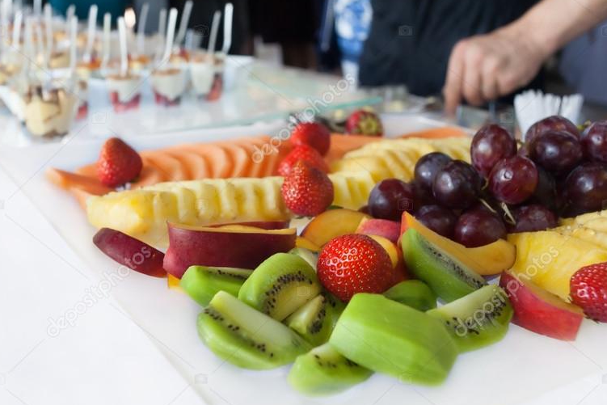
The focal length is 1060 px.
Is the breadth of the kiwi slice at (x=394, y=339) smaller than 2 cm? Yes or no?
No.
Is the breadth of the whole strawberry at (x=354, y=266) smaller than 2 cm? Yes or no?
No.
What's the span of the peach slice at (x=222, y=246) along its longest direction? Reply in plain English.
It's 6.5 cm long.
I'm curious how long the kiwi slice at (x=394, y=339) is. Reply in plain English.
5.3 cm.
